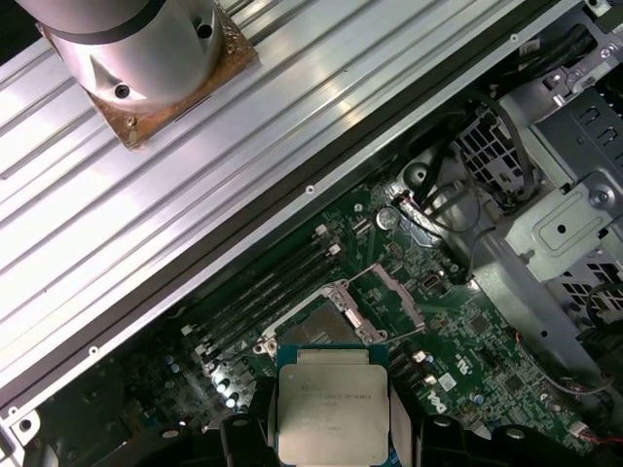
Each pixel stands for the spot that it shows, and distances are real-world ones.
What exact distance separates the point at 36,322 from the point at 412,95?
37.7 centimetres

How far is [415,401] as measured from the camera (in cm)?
12.9

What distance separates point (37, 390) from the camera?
192mm

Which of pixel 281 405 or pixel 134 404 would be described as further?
pixel 134 404

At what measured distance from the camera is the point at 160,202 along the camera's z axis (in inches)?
14.31

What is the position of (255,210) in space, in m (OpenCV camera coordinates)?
(-0.029, -0.014, 0.199)

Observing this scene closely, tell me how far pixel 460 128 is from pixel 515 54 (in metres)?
0.076

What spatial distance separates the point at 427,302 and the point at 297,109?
0.215 meters

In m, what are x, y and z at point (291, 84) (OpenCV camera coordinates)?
(-0.020, -0.148, 0.368)

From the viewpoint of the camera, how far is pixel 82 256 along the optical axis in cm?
36.0

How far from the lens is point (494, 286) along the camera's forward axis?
354mm

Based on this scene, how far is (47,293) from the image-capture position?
1.172ft

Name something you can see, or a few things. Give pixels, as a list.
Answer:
- cpu cover [407, 303]

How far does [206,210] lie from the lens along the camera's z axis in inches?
14.14

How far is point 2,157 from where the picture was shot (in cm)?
36.5

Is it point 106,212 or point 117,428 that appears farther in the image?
point 106,212

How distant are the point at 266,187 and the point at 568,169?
9.44 inches
